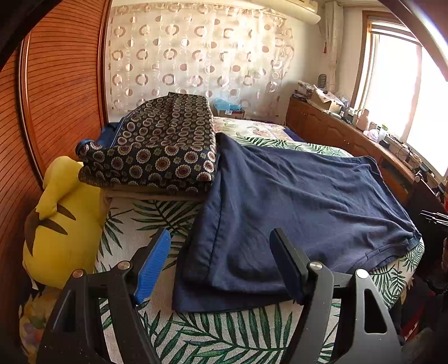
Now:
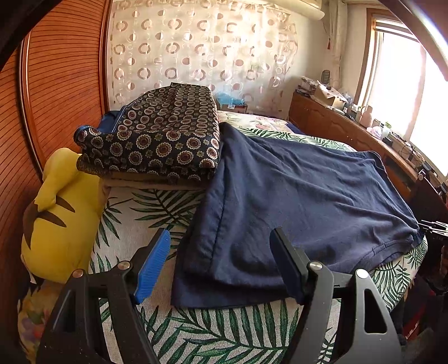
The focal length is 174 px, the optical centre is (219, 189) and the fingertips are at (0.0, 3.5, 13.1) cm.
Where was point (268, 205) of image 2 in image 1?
[264, 215]
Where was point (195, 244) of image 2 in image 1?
[193, 253]
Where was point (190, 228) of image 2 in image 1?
[189, 238]
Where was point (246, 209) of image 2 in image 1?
[242, 218]
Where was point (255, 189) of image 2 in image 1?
[250, 199]
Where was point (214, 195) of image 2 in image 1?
[211, 207]
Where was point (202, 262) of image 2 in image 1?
[200, 270]
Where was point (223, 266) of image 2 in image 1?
[220, 273]
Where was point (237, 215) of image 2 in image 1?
[233, 224]
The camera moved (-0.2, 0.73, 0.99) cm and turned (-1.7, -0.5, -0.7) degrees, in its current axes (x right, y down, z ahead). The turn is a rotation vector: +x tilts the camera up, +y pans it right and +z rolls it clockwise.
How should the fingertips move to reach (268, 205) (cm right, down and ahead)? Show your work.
In image 1: (264, 215)
Lens distortion: small
Without the rotation = (264, 215) rotated by (1.7, 0.5, 0.7) degrees = (265, 210)
Parallax in y = 210 - 205 = 5 px, too small to triangulate
Estimated depth ≈ 20.5 cm
Right of the camera ≈ 6.0 cm
Down from the camera ≈ 2.0 cm
Offset = (right, down, depth) - fingertips = (6.0, 2.0, 20.5) - (0.0, 3.5, 13.1) = (6.0, -1.5, 7.4) cm
Would closing now pinch that exact spot? no
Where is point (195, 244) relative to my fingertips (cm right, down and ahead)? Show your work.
In image 1: (193, 253)
Lens distortion: small
Without the rotation = (193, 253) rotated by (1.7, 0.5, 0.7) degrees = (194, 247)
Parallax in y = 247 - 244 = 3 px, too small to triangulate
Estimated depth ≈ 14.4 cm
Right of the camera ≈ -2.1 cm
Down from the camera ≈ 4.7 cm
Offset = (right, down, depth) - fingertips = (-2.1, 4.7, 14.4) - (0.0, 3.5, 13.1) = (-2.1, 1.2, 1.3) cm
Would closing now pinch that exact spot? maybe
